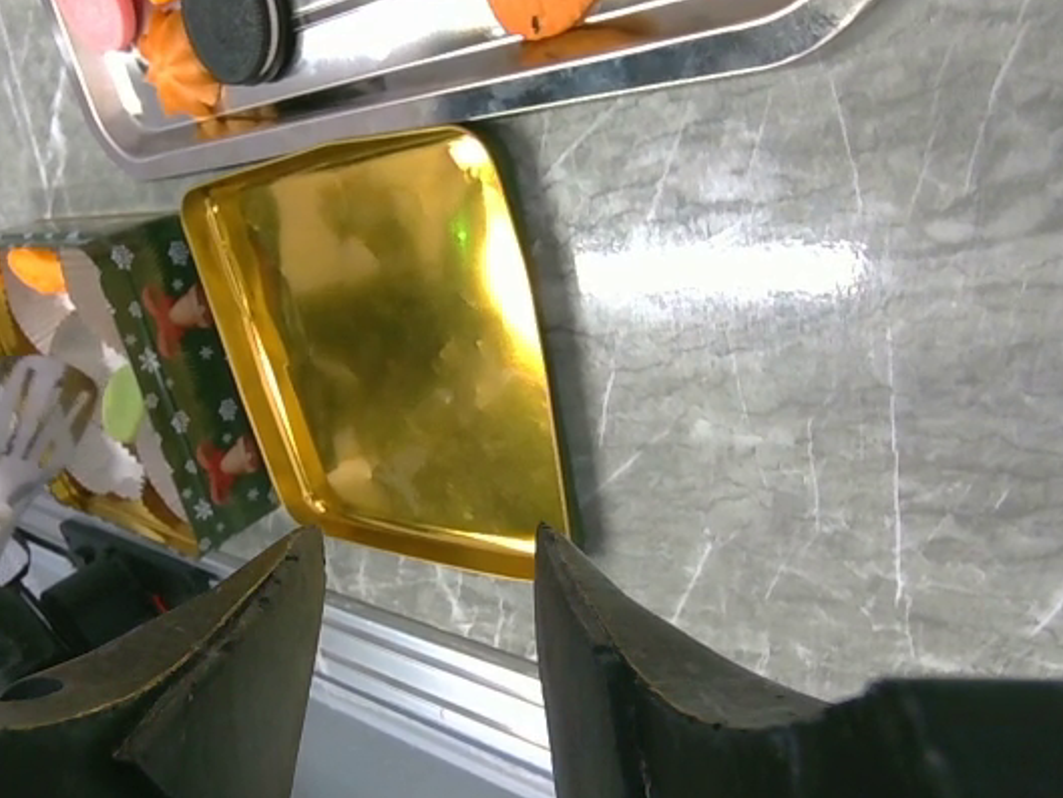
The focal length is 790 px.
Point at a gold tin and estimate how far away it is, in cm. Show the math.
Position in the image: (364, 270)
Edge pixels: (326, 147), (448, 564)
Size in pixels = √((448 − 326)² + (564 − 147)²) = 434 px
Real size ≈ 18.0 cm
Depth = focal length × real size / size in pixels = 790 × 18.0 / 434 = 32.8 cm
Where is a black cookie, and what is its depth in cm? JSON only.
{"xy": [240, 25], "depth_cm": 28.1}
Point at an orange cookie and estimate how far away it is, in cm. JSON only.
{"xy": [539, 5], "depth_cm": 22.0}
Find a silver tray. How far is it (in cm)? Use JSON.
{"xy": [404, 49], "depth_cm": 26.0}
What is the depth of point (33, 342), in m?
0.48
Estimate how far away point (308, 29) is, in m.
0.28
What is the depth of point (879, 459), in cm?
22.7
